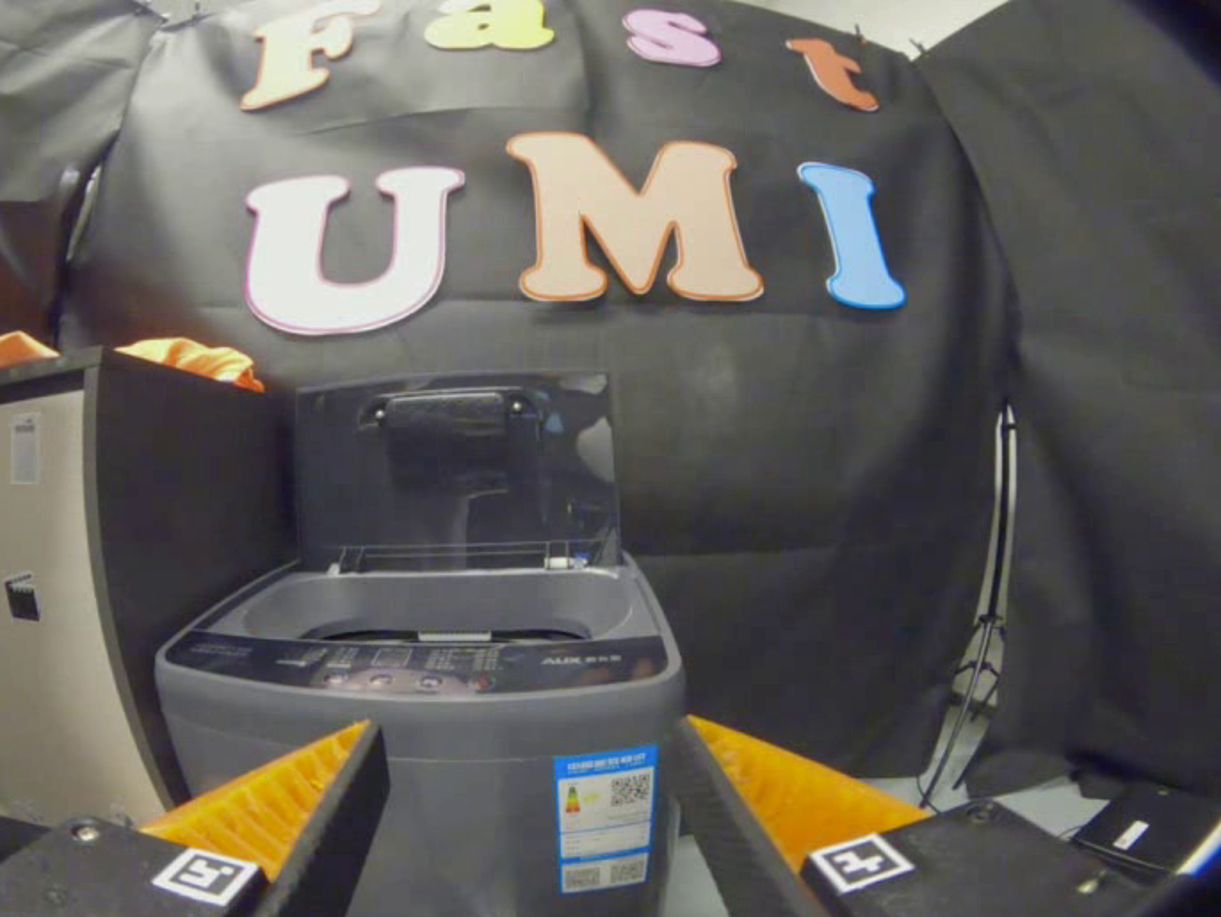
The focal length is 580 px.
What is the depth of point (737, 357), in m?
0.730
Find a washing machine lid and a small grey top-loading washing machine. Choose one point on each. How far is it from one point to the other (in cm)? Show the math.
Washing machine lid: at (456, 467), depth ≈ 68.6 cm
Small grey top-loading washing machine: at (456, 624), depth ≈ 63.7 cm
Offset across the image ≈ 20.4 cm
Depth offset = 68.6 − 63.7 = 4.9 cm
Distance = √(offset across the image² + depth offset²) = √(20.4² + 4.9²) = 21.0 cm
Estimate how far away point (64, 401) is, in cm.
33.8
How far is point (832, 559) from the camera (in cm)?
78.3
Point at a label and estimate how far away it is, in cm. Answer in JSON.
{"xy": [606, 784], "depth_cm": 34.2}
